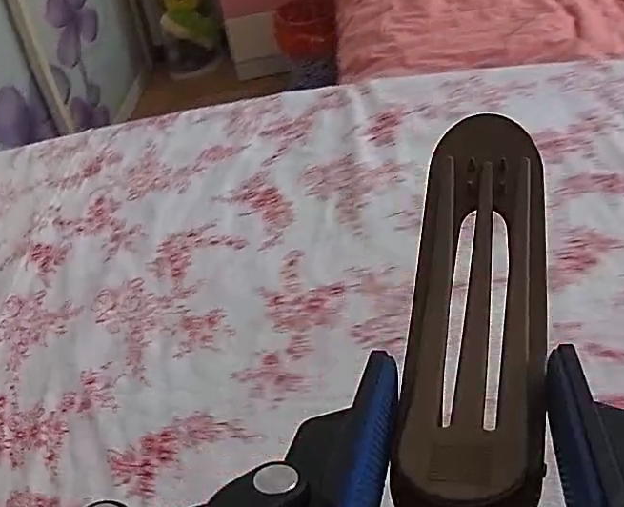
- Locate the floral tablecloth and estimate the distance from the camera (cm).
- (96, 325), 31.5 centimetres
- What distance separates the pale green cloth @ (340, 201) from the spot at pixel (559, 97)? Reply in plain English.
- I can't find the pale green cloth in this picture.
